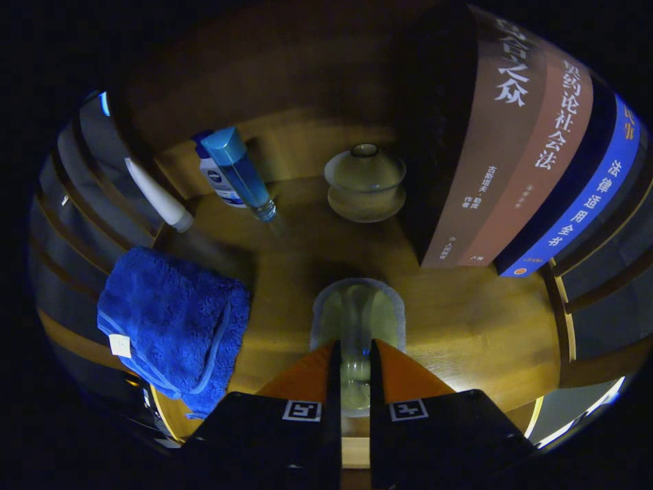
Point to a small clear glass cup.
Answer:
(357, 310)

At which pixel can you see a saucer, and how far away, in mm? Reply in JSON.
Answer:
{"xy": [367, 214], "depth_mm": 224}

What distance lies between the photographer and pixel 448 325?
16.3 centimetres

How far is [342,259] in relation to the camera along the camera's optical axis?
0.731 ft

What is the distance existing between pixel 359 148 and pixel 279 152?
4.53 inches

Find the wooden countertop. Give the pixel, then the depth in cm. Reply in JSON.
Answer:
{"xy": [462, 320], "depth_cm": 16.2}

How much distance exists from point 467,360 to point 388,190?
193 millimetres

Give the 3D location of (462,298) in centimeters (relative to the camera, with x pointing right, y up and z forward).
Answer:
(12.3, -5.6, 17.4)

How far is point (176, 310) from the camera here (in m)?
0.156

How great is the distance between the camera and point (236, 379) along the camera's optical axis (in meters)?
0.168

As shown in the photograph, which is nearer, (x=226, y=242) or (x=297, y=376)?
(x=297, y=376)

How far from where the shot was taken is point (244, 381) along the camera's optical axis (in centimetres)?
16.6

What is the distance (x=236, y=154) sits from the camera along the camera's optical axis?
0.604ft

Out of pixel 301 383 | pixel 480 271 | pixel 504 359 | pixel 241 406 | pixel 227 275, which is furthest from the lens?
pixel 227 275

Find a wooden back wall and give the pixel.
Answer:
(296, 73)

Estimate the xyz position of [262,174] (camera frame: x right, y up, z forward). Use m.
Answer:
(-0.095, 0.115, 0.303)

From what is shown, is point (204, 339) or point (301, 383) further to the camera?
point (204, 339)

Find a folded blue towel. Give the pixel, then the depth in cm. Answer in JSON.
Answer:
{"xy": [176, 327], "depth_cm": 14.9}

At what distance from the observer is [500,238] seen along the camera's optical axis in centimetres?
14.0

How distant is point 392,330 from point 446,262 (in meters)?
0.092

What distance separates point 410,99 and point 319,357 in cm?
26.8

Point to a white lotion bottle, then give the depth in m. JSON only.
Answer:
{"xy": [218, 181], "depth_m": 0.250}

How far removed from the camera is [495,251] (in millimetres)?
158
